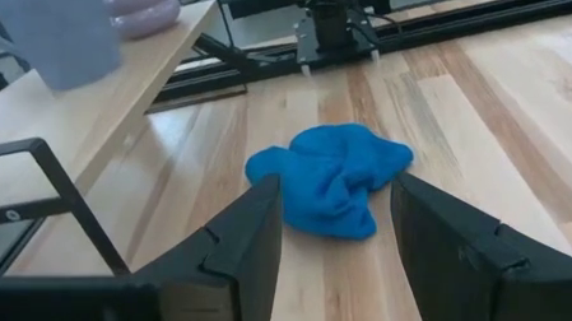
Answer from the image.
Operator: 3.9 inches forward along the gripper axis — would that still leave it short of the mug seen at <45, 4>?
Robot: Yes
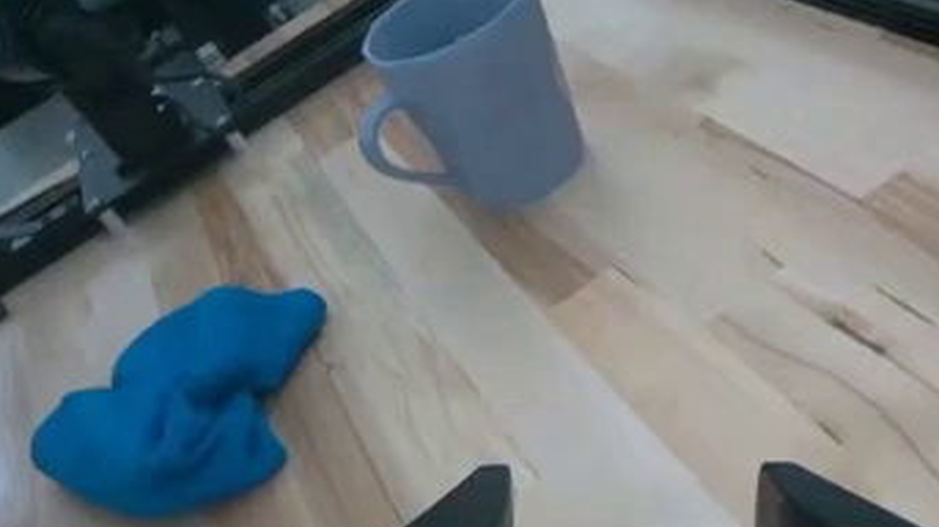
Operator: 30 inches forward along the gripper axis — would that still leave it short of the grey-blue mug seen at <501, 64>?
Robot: No
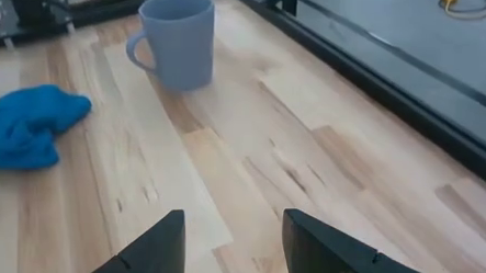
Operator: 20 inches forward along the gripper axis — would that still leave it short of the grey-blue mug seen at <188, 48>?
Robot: No
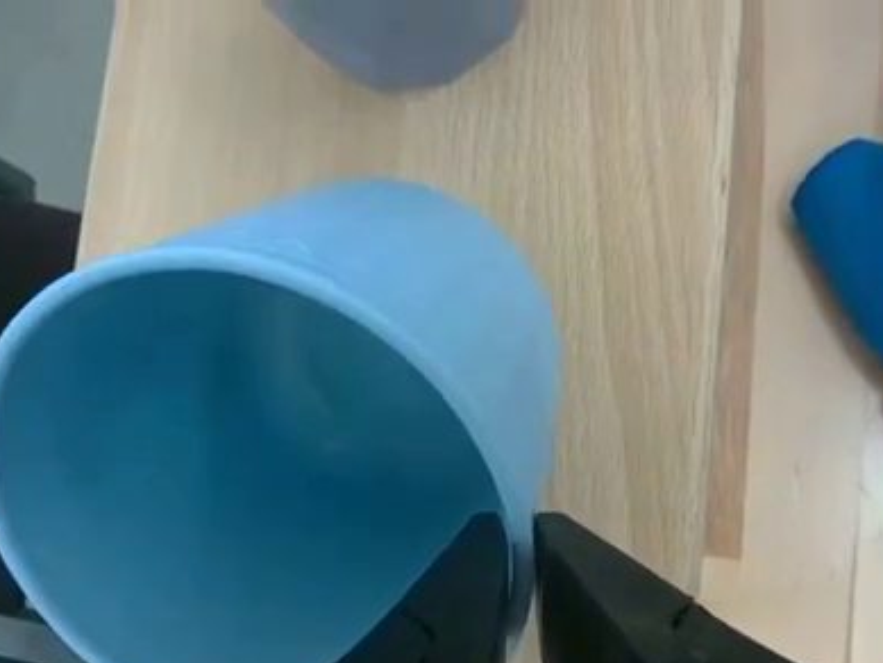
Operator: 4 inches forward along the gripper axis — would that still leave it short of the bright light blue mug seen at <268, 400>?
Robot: No
